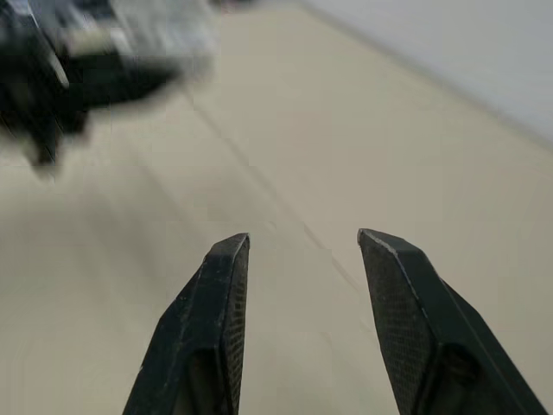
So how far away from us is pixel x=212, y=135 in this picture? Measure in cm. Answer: ~40.7 centimetres.
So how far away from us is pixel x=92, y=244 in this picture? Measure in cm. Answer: ~29.0 centimetres.
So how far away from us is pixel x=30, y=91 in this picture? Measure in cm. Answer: ~16.4 centimetres.
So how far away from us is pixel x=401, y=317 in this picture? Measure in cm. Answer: ~6.9 centimetres.
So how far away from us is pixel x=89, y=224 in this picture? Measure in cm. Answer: ~30.2 centimetres.
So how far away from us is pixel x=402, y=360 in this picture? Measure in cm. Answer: ~6.9 centimetres.
